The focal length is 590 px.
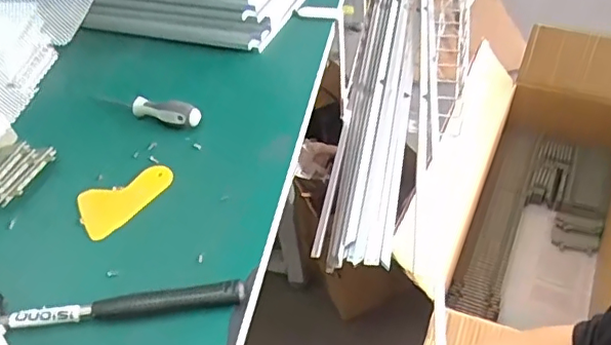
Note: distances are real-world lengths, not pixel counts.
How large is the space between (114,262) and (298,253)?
75.1 cm

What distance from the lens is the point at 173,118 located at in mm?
672

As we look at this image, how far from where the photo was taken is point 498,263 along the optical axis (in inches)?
45.35

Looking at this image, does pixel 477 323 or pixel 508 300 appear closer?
pixel 477 323

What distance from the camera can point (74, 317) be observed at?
0.515 metres

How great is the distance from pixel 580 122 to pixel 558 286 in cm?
42.8

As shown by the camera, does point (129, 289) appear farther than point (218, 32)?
No

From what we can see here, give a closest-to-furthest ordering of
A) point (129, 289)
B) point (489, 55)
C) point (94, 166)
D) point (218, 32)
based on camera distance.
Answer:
1. point (129, 289)
2. point (94, 166)
3. point (218, 32)
4. point (489, 55)

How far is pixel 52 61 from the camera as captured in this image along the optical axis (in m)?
0.778

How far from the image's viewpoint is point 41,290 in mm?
546

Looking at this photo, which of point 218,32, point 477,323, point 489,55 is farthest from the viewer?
point 489,55

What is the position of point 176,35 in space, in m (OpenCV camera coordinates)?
(-0.174, -0.185, 0.792)

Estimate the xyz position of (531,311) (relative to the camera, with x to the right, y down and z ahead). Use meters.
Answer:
(0.439, 0.270, 1.138)

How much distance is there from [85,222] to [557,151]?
1035 mm

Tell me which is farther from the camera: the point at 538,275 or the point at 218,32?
the point at 538,275

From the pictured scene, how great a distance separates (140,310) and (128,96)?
0.302 m

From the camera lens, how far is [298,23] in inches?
31.83

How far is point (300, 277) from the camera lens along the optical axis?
133.3 centimetres

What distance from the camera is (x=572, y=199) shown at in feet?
4.030

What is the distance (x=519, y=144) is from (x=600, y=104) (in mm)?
208

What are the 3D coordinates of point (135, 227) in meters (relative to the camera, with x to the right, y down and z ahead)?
(-0.173, 0.056, 0.599)

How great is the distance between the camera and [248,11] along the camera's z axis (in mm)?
729

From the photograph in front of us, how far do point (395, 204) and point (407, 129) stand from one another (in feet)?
0.475
